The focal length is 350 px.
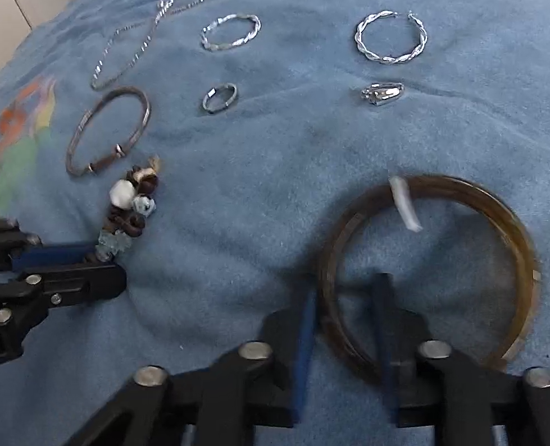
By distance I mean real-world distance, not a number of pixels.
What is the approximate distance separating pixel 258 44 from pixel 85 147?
12.8 centimetres

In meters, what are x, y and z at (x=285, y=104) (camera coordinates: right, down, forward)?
(0.004, -0.056, 0.156)

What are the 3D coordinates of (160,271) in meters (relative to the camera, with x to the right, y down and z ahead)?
(-0.048, 0.020, 0.137)

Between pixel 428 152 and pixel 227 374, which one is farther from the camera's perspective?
pixel 428 152

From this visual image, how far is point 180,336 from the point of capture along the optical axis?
122 mm

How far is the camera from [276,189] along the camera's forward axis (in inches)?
5.33

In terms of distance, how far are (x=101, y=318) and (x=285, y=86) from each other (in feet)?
0.459

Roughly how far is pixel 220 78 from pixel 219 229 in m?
0.094

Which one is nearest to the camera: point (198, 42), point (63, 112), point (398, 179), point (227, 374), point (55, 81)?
point (227, 374)

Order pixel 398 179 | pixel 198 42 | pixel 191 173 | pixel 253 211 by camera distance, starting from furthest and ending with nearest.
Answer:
pixel 198 42, pixel 191 173, pixel 253 211, pixel 398 179

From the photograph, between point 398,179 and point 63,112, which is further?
point 63,112

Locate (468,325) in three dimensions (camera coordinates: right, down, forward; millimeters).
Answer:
(58, 33, 91)

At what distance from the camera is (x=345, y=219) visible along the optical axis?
116 mm

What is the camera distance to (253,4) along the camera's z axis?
0.698 ft

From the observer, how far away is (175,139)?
0.171 m

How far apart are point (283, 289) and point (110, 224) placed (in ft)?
0.322

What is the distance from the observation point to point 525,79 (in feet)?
0.409

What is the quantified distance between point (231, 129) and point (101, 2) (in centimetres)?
39.0

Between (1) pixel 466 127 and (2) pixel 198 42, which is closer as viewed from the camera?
(1) pixel 466 127

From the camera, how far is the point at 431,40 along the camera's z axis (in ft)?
0.495

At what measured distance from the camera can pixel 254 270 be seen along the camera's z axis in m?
0.123

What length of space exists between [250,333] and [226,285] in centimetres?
2.0

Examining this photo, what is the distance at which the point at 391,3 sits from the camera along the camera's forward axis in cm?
17.3
